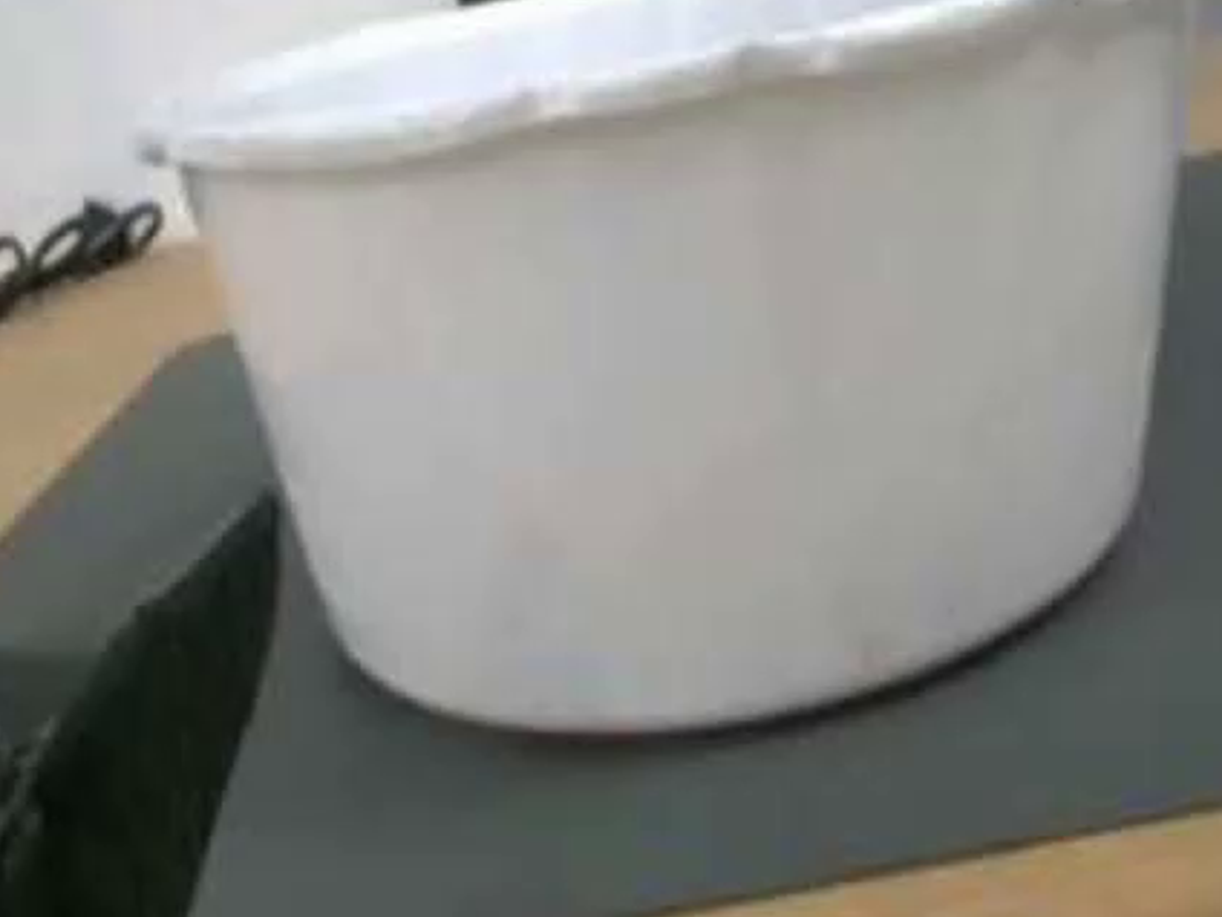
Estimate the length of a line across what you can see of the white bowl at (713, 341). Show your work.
Actual size ≈ 17.4 cm
Endpoints: (270, 431), (1166, 251)
Size in the image = √((1166 - 270)² + (431 - 251)²) = 914 px
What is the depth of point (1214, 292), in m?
0.44
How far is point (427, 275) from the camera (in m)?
0.23
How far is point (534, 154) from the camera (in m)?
0.21
